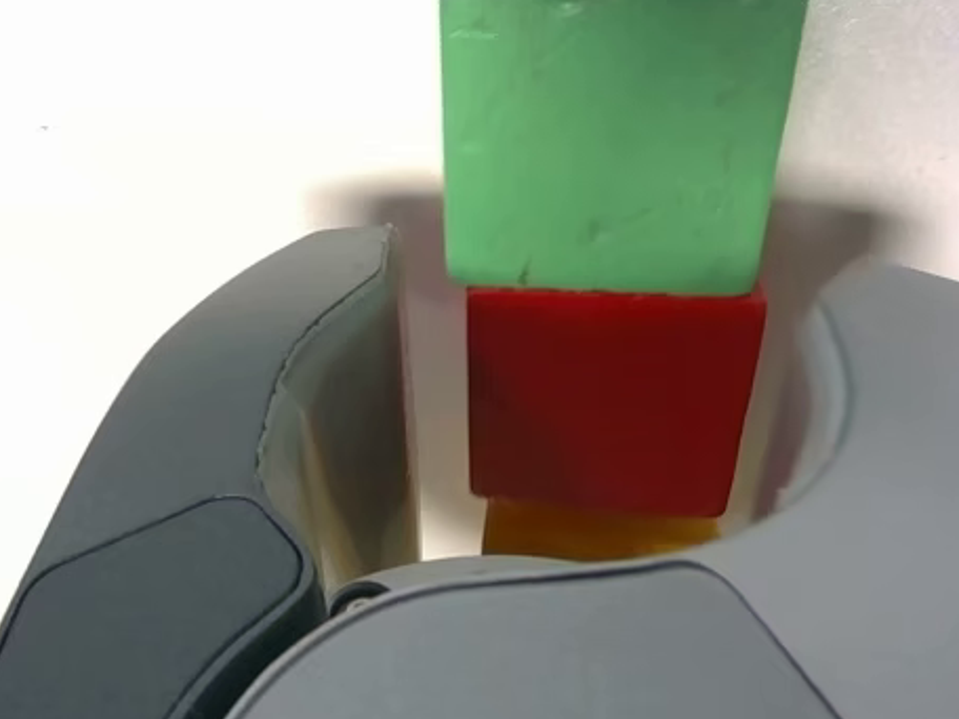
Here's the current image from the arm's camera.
To grasp the red cube seen at (610,398), the gripper must open about 4 centimetres.
Relative to the camera, the red cube seen at (610,398) sits at a depth of 11 centimetres.
